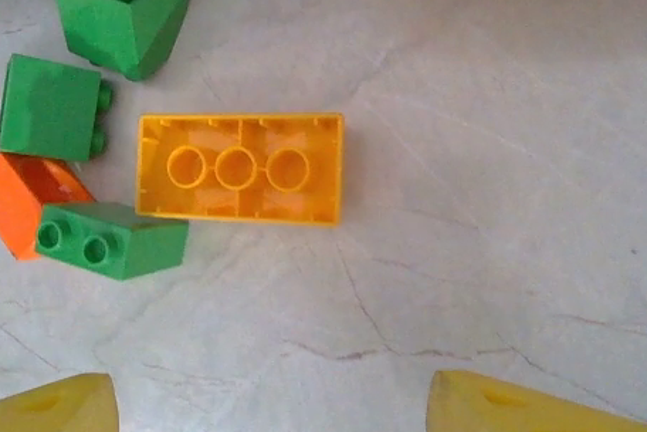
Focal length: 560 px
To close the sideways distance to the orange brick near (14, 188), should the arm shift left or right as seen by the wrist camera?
Left.
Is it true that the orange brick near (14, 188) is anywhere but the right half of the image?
Yes.
